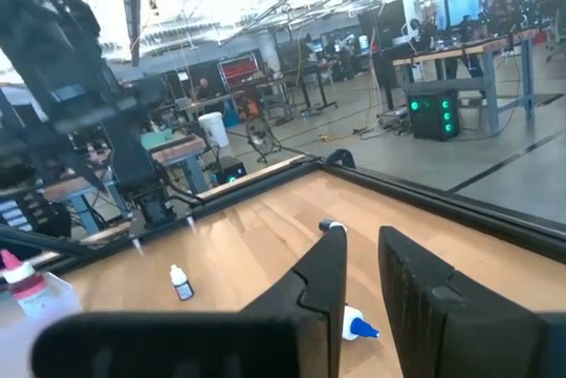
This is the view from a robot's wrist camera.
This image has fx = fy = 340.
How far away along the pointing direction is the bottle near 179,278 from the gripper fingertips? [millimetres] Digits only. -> 280
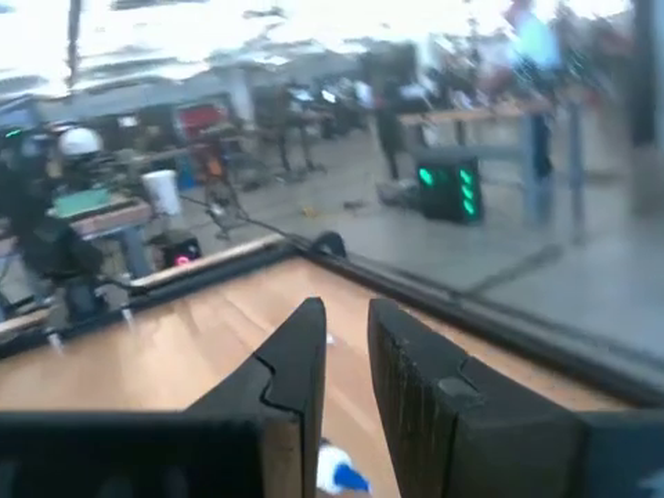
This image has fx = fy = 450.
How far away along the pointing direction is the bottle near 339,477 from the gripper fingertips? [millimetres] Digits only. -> 129
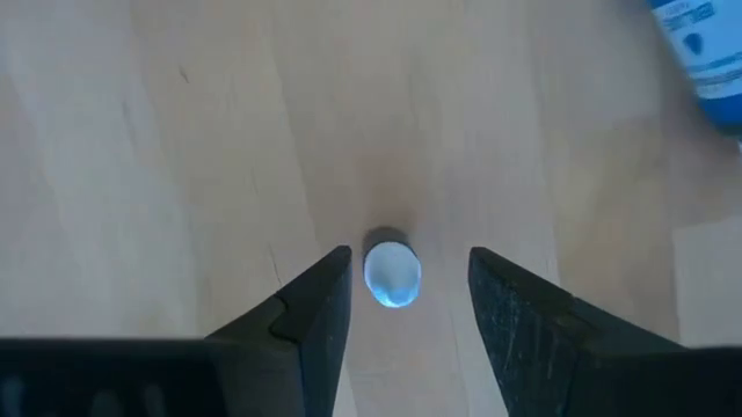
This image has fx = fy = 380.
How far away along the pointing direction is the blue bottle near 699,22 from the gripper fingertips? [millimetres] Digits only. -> 34
